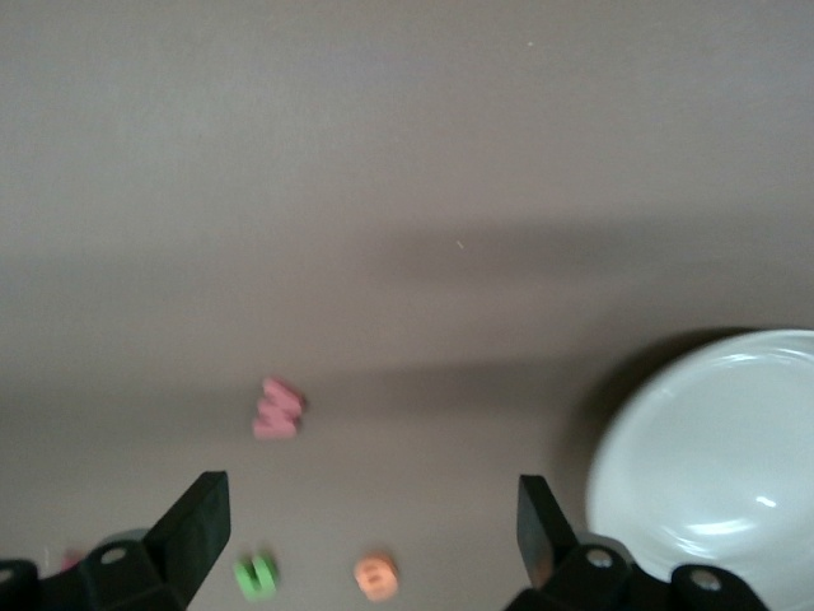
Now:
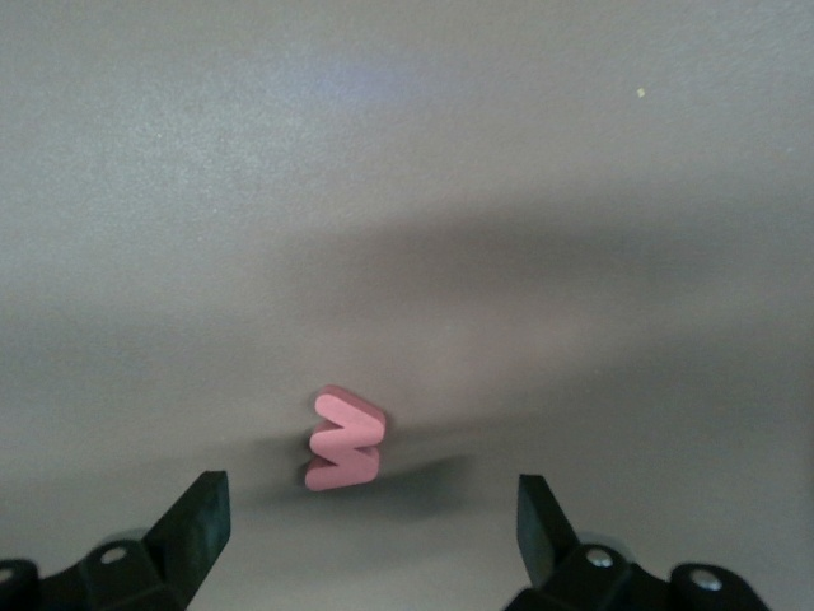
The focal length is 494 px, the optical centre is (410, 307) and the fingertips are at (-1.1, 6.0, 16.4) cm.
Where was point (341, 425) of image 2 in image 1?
[276, 402]
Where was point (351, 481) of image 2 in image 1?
[280, 437]
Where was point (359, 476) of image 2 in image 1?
[285, 435]
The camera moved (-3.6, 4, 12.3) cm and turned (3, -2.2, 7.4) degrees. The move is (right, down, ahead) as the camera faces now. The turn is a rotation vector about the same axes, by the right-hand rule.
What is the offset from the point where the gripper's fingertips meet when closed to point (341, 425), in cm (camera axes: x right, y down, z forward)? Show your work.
Same point in image 1: (276, 402)
Lens distortion: small, but the parallax is too slight for a reliable depth
Depth by eye ~ 16.9 cm
Right of the camera = (x - centre x) * depth / focal length = (341 - 410) * 16.9 / 494 = -2.4 cm
Down from the camera = (y - centre y) * depth / focal length = (425 - 307) * 16.9 / 494 = 4.0 cm
Offset = (right, down, depth) - fingertips = (-2.4, 4.0, 16.9) - (-1.1, 6.0, 16.4) = (-1.3, -2.0, 0.5) cm
Between the fingers? no
